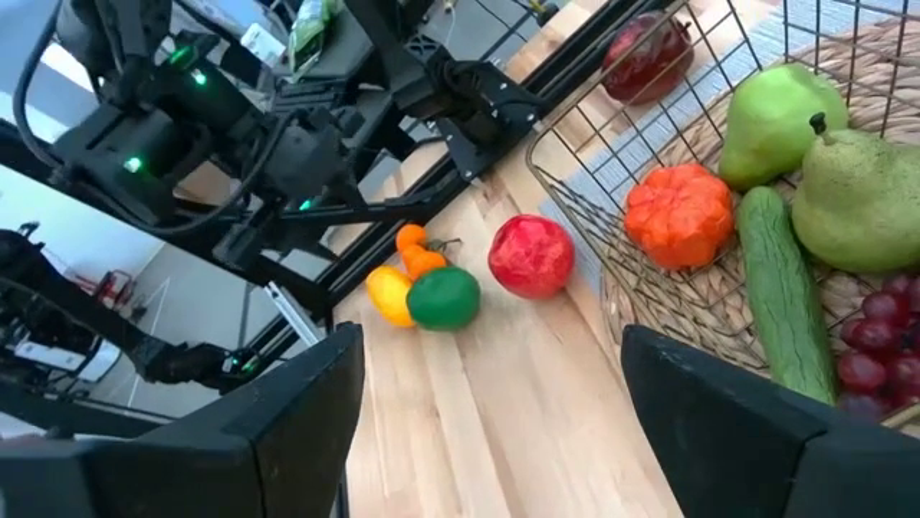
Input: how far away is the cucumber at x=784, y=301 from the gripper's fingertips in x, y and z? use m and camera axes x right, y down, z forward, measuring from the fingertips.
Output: 0.191, 0.005, 0.173
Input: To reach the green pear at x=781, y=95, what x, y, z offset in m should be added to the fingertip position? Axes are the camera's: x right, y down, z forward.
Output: 0.211, -0.133, 0.204
